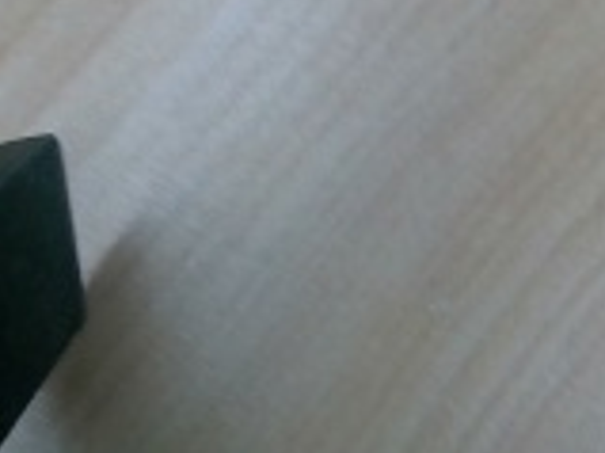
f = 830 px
lens-to-spot at 580,13 distance - 108 millimeters
the spot at 561,432 depth (from camera) - 92 millimeters
the spot at 100,249 depth - 104 millimeters
the spot at 382,55 distance from viewpoint - 109 millimeters
the spot at 519,279 z distance from camera - 97 millimeters
